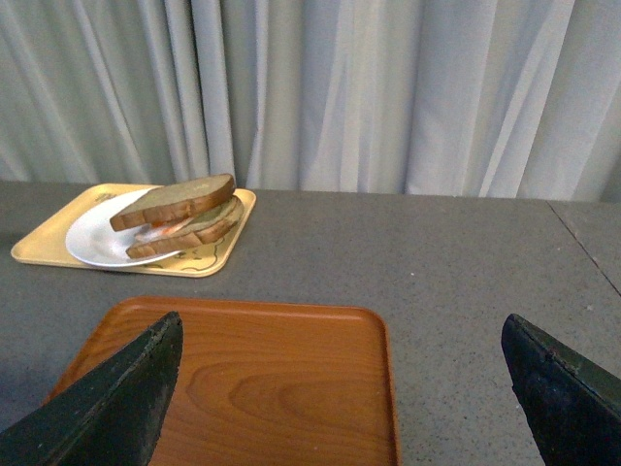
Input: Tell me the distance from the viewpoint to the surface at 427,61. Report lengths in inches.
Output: The surface at 427,61 lies at roughly 21.2 inches from the camera.
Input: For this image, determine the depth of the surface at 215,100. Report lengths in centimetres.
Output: From the lens, the surface at 215,100 is about 60.7 centimetres away.
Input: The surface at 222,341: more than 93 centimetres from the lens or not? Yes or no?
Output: no
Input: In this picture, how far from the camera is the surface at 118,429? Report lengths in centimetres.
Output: The surface at 118,429 is at a depth of 7.2 centimetres.
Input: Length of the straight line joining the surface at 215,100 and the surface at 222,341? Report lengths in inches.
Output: distance from the surface at 215,100 to the surface at 222,341 is roughly 15.3 inches
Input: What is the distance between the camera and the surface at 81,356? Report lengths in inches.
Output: The depth of the surface at 81,356 is 15.1 inches.
